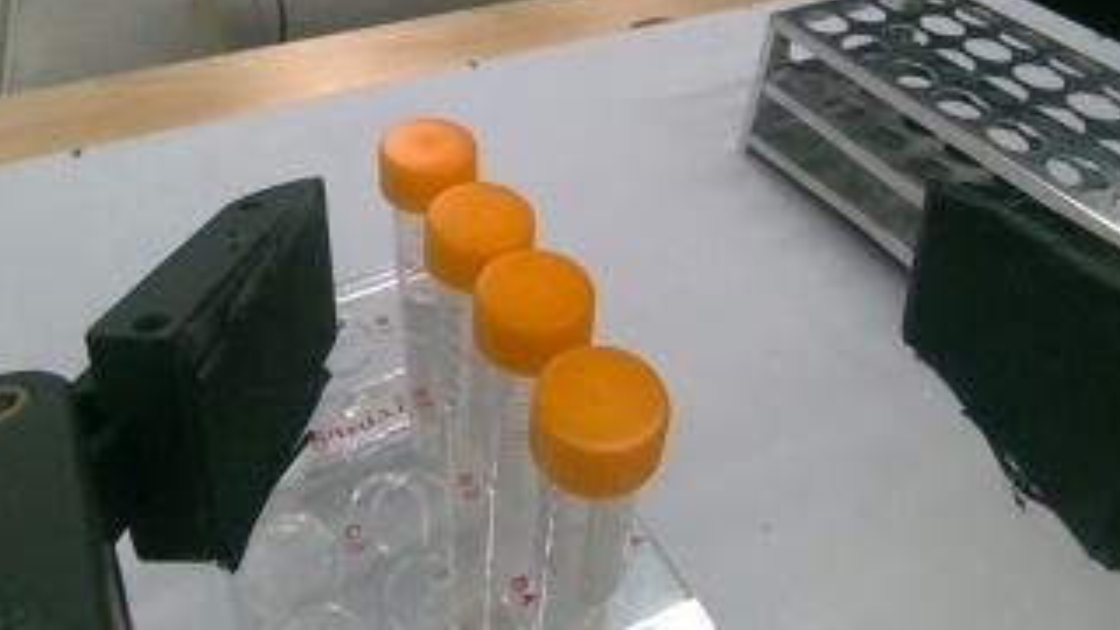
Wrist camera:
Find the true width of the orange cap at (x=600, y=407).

0.8 inches.

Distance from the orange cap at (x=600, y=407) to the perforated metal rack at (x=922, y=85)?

9.4 inches.

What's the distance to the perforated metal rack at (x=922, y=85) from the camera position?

11.5 inches.

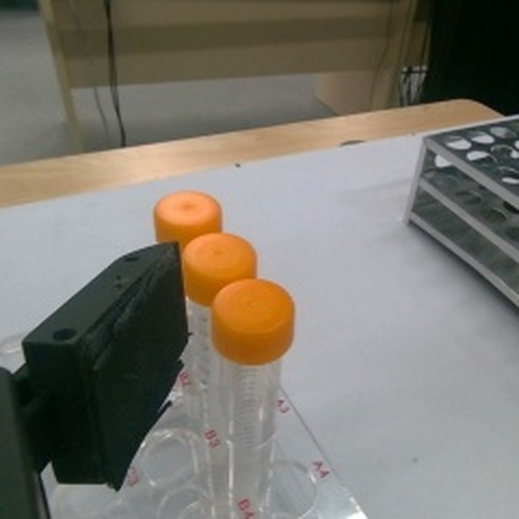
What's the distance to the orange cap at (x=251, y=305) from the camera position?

4.6 inches.

